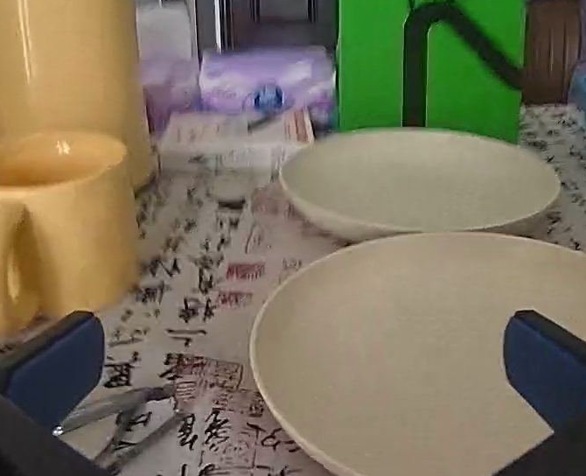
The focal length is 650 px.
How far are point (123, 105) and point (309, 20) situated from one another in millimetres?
4607

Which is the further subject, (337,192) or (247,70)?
(247,70)

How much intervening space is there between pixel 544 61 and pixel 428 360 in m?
1.041

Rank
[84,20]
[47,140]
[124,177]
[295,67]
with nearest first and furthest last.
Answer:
[124,177], [47,140], [84,20], [295,67]

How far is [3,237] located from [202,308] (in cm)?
11.5

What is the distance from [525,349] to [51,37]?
39.6 centimetres

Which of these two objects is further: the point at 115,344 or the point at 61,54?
the point at 61,54

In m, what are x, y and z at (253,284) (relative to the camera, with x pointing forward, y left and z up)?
(0.379, 0.023, -0.027)

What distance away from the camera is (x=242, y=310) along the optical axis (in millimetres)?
353

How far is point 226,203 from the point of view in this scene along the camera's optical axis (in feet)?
1.596

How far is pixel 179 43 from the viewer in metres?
0.638

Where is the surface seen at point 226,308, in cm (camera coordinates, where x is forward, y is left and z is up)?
(35.6, 3.6, -3.9)

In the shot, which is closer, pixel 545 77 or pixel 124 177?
pixel 124 177

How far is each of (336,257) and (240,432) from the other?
4.60 inches

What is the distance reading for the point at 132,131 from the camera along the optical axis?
49.1cm

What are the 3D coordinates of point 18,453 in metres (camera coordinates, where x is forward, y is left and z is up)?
(0.071, 0.033, -0.027)

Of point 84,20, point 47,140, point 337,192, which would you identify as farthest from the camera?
point 337,192

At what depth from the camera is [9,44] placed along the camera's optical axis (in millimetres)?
416

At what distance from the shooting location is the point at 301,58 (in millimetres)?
645

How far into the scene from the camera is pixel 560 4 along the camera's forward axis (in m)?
1.145

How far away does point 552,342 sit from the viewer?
0.119m

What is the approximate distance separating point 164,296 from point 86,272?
4.9 cm

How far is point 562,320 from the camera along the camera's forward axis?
0.322 metres
